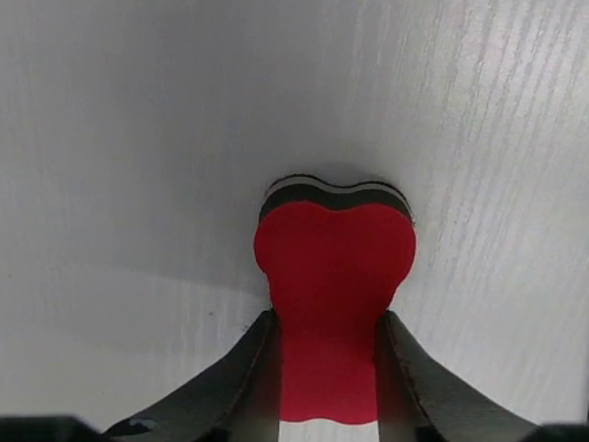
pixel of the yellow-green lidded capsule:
Not visible.
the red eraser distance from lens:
132 millimetres.
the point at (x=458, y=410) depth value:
78 millimetres.
